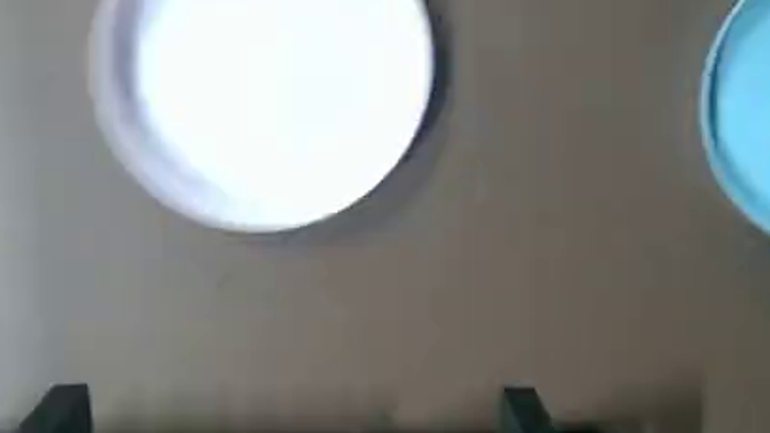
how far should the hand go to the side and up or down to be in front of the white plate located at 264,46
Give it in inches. 1.4 inches left / 3.0 inches up.
